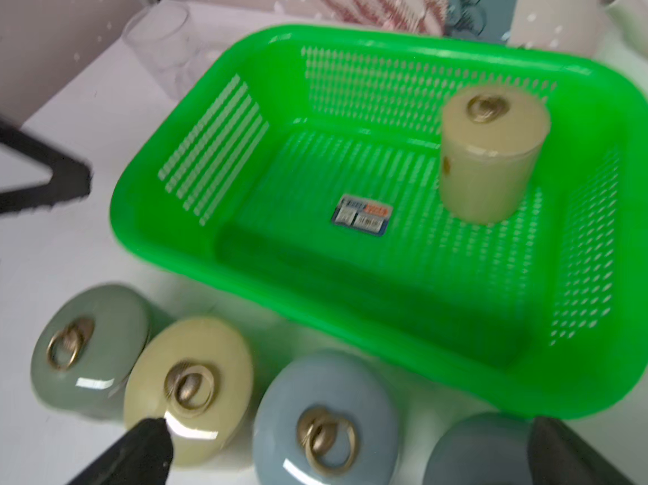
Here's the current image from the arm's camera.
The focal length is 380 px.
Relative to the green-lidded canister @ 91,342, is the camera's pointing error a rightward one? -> Yes
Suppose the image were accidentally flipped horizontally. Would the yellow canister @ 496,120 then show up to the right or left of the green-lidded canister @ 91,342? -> Left
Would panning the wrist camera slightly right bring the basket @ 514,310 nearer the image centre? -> Yes
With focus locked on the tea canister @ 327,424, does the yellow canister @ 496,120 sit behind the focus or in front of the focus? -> Behind the focus
